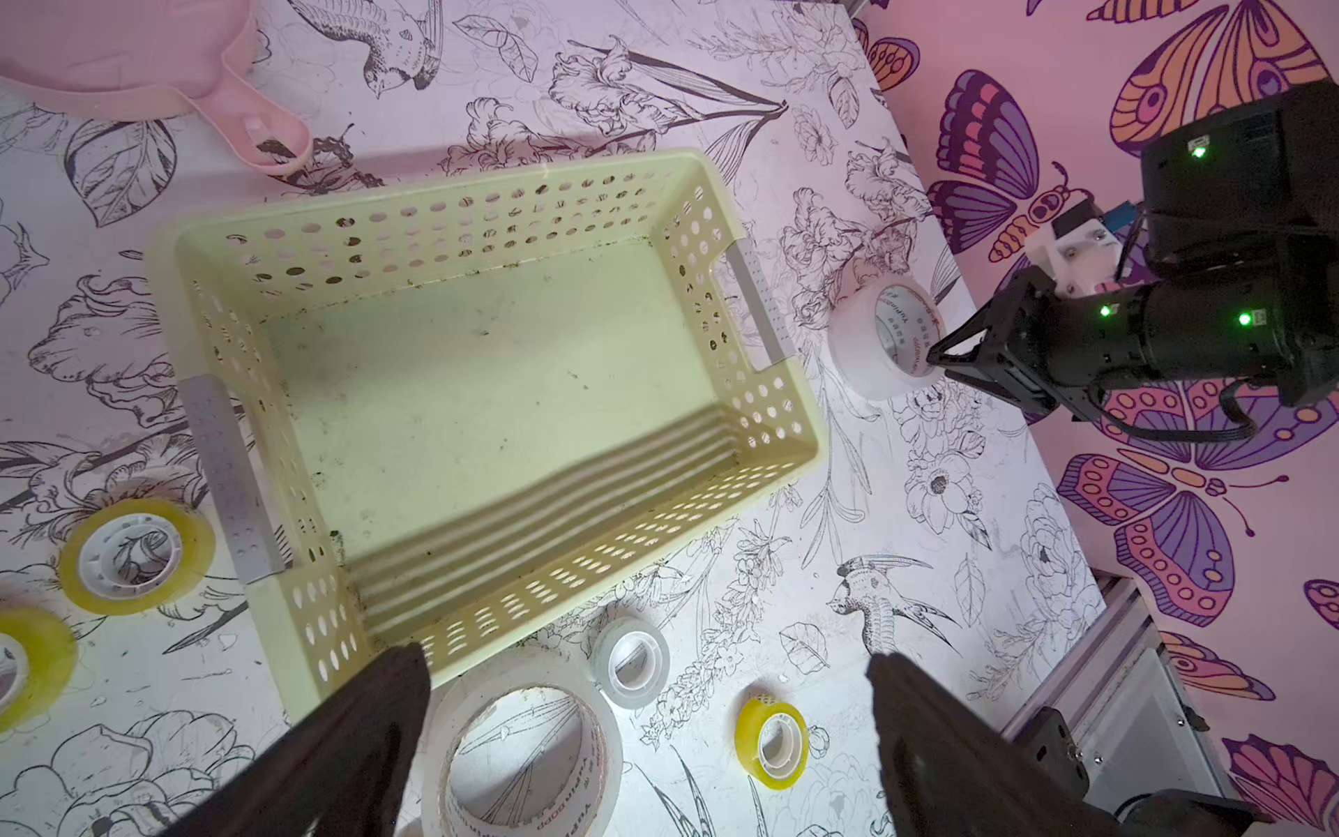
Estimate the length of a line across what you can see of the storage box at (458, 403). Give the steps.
True size ≈ 28.6 cm
Opposite edges: (209, 482), (767, 307)
Apparent size = √((767 - 209)² + (482 - 307)²) = 585 px
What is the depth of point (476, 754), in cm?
26.2
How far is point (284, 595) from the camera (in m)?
0.184
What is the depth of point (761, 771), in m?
0.305
